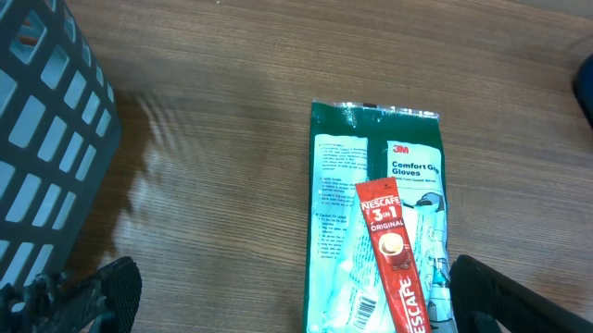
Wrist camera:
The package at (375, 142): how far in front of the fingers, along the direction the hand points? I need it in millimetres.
The remaining forward travel before the fingers are even with the package at (375, 142) is 202 millimetres.
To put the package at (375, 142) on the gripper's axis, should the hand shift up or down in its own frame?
In the tool frame, the vertical direction toward the package at (375, 142) is down.
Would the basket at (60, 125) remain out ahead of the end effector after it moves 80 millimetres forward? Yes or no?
Yes.
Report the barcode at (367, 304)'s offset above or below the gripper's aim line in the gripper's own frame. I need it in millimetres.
The up/down offset of the barcode at (367, 304) from the tool axis, in gripper coordinates, is 116 millimetres down.
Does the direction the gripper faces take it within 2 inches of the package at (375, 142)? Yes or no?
No.
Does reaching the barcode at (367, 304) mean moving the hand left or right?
To reach the barcode at (367, 304), the hand has to go right.
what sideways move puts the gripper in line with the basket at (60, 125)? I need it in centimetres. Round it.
Lining my fingers up with the basket at (60, 125) takes a sideways move of 14 centimetres left.
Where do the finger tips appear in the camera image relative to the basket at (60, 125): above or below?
In the camera image, the finger tips are below the basket at (60, 125).
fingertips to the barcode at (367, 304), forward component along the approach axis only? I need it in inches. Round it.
Along the gripper's pointing direction, the barcode at (367, 304) lies ahead of the fingertips by 3 inches.
